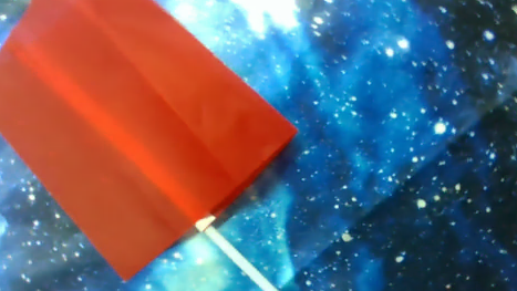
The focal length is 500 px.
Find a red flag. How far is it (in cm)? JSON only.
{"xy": [143, 132], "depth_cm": 27.1}
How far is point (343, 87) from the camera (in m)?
0.28
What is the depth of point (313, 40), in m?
0.28
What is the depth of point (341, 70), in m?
0.28
